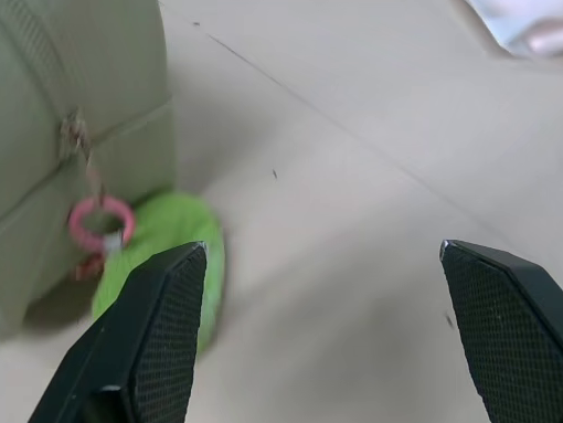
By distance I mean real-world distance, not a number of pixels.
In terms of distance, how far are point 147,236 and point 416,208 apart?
0.137 metres

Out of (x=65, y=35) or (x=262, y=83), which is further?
(x=262, y=83)

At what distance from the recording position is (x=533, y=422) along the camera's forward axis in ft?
0.222

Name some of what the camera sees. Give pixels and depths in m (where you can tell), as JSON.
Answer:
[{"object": "keychain", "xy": [174, 221], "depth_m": 0.184}, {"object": "pink ring", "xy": [99, 222]}]

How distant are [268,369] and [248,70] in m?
0.194

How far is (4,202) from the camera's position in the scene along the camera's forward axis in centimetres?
12.3

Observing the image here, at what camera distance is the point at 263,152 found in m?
0.246

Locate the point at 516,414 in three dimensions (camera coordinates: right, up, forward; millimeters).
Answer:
(39, -34, 72)

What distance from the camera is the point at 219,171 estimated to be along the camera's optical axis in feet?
0.769

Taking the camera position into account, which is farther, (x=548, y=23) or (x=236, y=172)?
(x=548, y=23)

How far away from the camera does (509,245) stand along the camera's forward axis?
0.712ft

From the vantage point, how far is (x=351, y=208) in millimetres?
227

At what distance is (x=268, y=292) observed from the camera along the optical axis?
0.195 metres

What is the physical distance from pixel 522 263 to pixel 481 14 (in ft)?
0.995

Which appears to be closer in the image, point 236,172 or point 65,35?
point 65,35

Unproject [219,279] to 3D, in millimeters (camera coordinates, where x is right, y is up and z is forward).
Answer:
(-27, -30, 188)

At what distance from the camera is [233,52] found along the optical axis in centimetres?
29.7

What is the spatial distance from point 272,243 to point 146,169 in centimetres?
6.9
